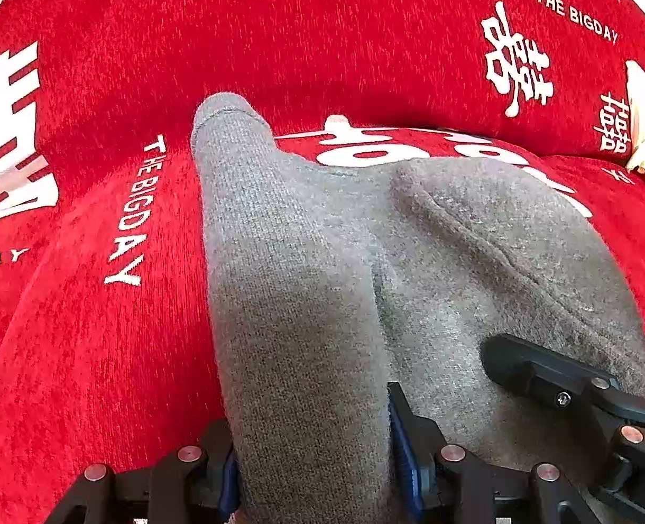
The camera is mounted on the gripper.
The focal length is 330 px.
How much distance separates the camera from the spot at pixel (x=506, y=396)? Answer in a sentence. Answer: From the lens, the spot at pixel (x=506, y=396) is about 0.101 m away.
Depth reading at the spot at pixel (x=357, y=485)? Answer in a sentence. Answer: The picture puts the spot at pixel (x=357, y=485) at a depth of 0.071 m.
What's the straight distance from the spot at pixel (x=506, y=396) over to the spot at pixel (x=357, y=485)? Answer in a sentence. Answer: A string stretched from the spot at pixel (x=506, y=396) to the spot at pixel (x=357, y=485) would measure 0.069 m.
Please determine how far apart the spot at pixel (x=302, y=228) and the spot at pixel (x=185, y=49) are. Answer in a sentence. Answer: In the real scene, the spot at pixel (x=302, y=228) and the spot at pixel (x=185, y=49) are separated by 0.364 m, point to point.
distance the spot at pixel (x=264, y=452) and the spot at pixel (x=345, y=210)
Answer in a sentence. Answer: Measured point to point, the spot at pixel (x=264, y=452) and the spot at pixel (x=345, y=210) are 0.126 m apart.
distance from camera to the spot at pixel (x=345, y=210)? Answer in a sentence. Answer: The distance from the camera to the spot at pixel (x=345, y=210) is 0.170 m.
